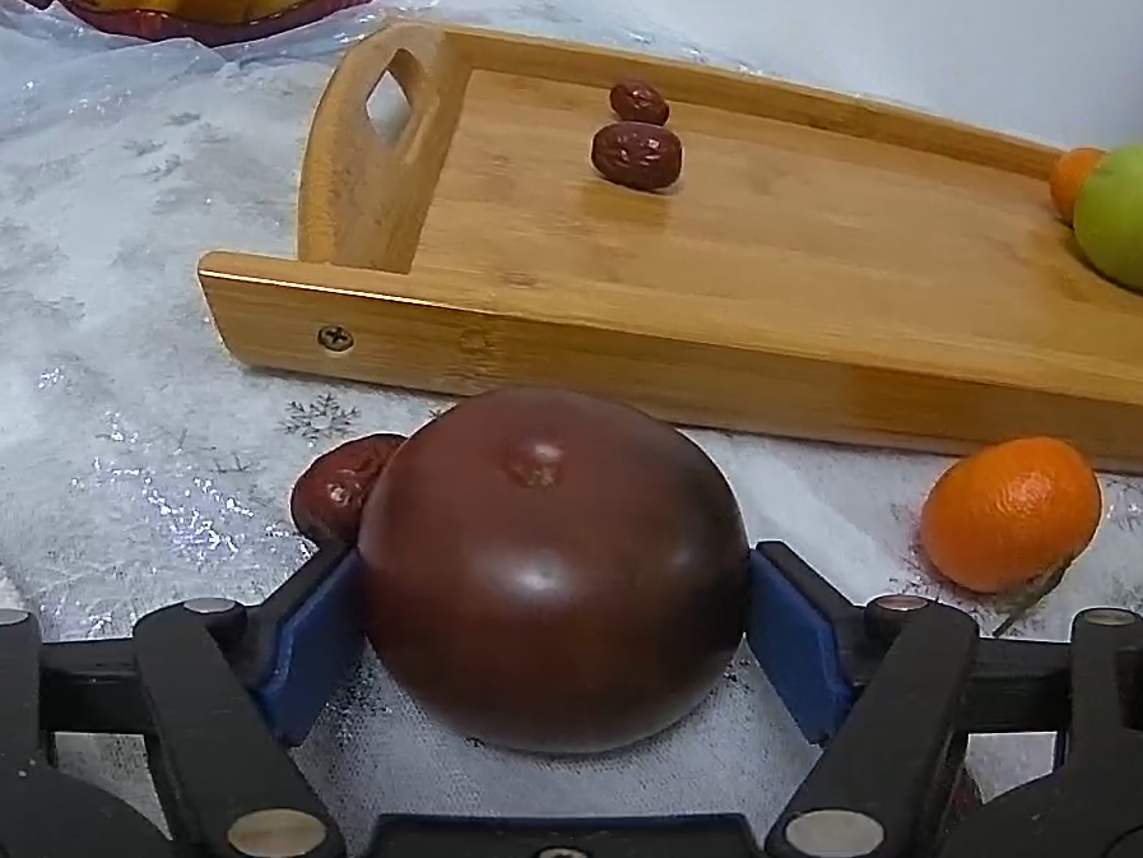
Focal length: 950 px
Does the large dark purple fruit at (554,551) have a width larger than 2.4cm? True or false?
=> true
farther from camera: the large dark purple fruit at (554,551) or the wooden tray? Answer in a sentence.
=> Checking the large dark purple fruit at (554,551) against the wooden tray, the farther from the camera turns out to be the wooden tray.
